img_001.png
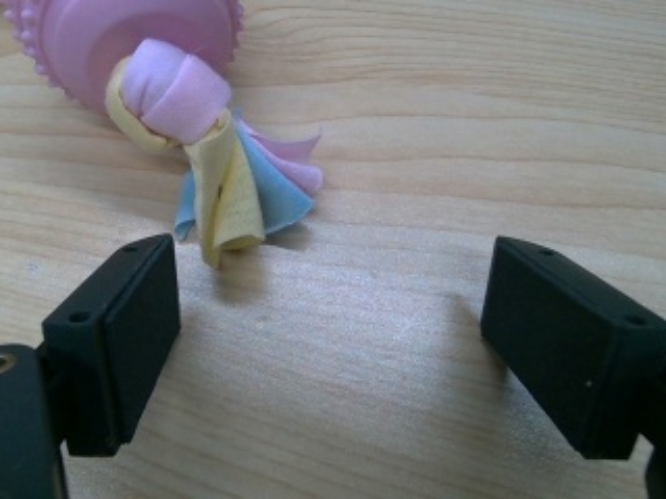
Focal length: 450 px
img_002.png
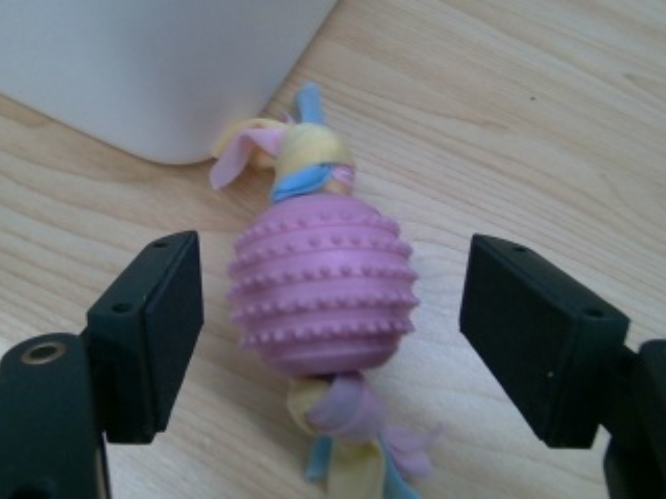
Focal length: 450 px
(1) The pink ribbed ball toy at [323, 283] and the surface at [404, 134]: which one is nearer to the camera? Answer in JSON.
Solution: {"answer": "pink ribbed ball toy at [323, 283]"}
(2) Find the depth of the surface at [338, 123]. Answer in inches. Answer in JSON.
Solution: {"answer_in": 7.8}
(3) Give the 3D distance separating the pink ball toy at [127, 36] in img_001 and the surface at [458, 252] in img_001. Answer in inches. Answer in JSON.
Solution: {"answer_in": 3.6}
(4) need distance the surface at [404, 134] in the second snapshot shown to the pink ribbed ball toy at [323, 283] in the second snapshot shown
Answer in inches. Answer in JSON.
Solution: {"answer_in": 4.4}
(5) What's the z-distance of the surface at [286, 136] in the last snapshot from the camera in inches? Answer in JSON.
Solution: {"answer_in": 5.6}
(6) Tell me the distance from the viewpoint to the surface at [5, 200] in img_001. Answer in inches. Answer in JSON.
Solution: {"answer_in": 4.4}
